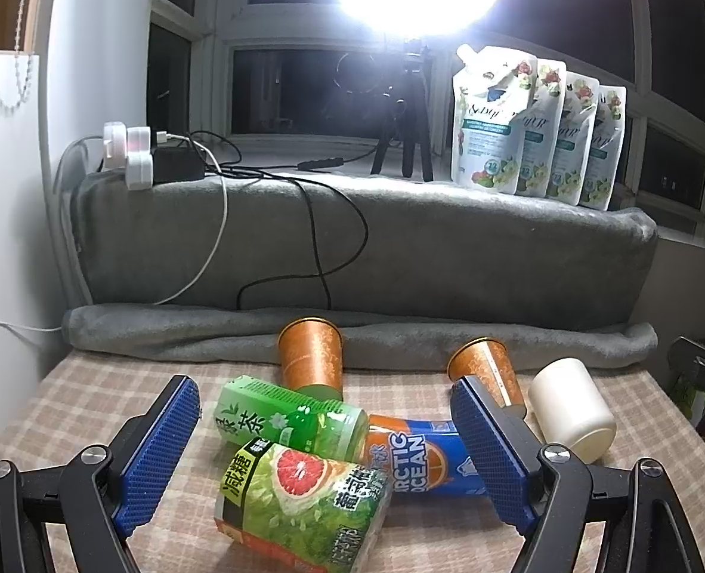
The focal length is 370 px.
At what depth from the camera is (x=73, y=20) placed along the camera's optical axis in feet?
0.971

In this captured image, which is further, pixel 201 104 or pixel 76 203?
pixel 201 104

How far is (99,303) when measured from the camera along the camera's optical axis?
0.423 metres

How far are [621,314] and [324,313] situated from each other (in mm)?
466

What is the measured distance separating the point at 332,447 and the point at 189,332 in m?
0.232

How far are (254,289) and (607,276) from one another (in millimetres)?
487

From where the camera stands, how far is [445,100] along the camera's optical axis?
41.99 inches

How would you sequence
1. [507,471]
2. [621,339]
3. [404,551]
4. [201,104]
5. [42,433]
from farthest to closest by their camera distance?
[201,104], [621,339], [42,433], [404,551], [507,471]

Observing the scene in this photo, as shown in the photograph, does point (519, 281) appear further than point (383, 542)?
Yes

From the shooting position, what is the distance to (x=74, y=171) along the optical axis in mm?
401

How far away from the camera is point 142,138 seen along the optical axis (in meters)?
0.356

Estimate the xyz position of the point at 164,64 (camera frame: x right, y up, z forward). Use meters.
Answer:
(-0.513, 0.619, 0.785)

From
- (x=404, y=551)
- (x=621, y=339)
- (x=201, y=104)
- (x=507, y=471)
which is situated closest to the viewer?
(x=507, y=471)

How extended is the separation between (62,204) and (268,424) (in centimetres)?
38.8

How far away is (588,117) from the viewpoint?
450 mm

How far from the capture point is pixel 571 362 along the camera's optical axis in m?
0.327

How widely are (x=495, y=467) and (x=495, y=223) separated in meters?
0.366

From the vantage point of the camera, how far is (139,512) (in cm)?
6.3

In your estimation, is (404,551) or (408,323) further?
(408,323)

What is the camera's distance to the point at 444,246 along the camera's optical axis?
1.348 ft

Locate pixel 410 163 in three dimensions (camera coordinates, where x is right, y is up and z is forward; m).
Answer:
(0.084, 0.175, 0.503)

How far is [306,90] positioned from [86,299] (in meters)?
0.919

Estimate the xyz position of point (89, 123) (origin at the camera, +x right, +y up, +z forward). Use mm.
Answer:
(-401, 253, 417)
